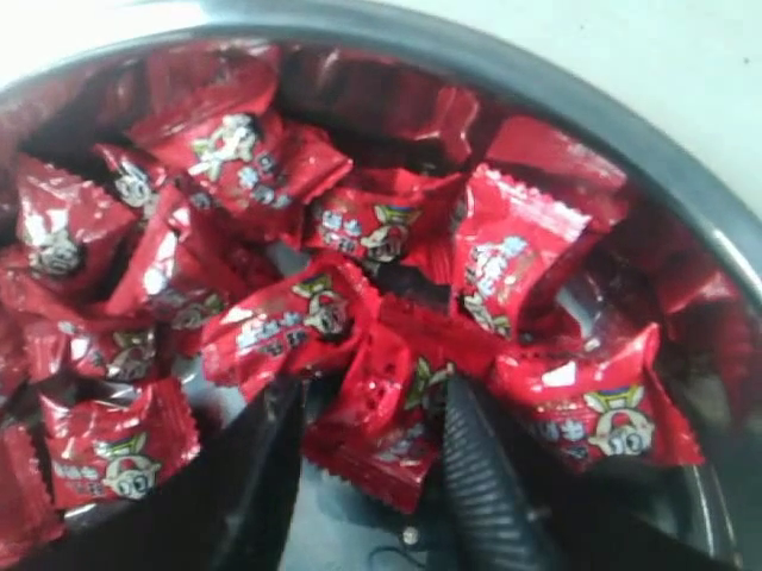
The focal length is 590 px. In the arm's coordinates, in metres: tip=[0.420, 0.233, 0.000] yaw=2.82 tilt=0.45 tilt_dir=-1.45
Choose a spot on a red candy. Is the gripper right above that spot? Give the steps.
Red candy: pixel (114, 451)
Spot straight below the gripper: (376, 417)
Offset right in the image ~ -0.058 m
Offset up in the image ~ -0.010 m
Image right, in the arm's axes = (cos(yaw), sin(yaw)) = (cos(2.82), sin(2.82)) = (-0.949, 0.316)
Image up, in the arm's axes = (-sin(yaw), cos(yaw)) = (-0.316, -0.949)
Move = offset right * image right + offset up * image up = -0.058 * (-0.949, 0.316) + (-0.010) * (-0.316, -0.949) = (0.058, -0.009) m
New position = tip + move = (0.420, 0.233) + (0.058, -0.009) = (0.478, 0.224) m
Distance to move = sqrt(0.058**2 + (-0.009)**2) = 0.059 m
Lined up (within 0.02 m)? 0.059 >= 0.02, so no
